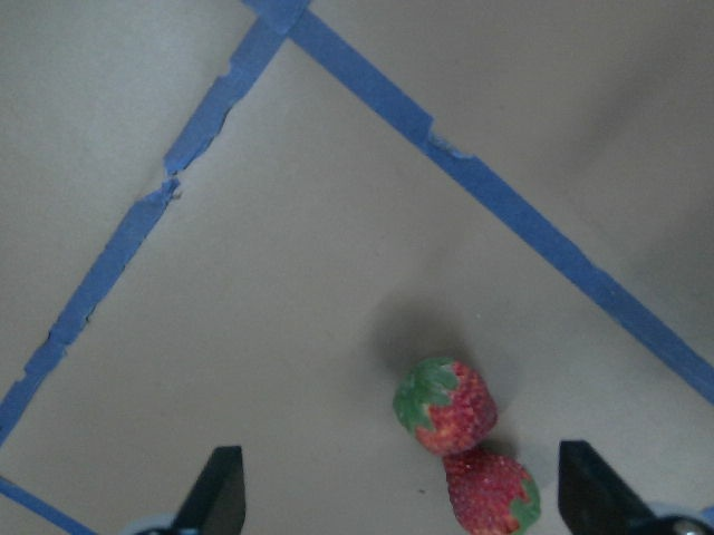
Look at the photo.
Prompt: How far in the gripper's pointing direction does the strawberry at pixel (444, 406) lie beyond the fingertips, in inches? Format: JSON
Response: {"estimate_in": 0.3}

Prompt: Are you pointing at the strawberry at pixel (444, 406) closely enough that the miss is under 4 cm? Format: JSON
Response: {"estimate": true}

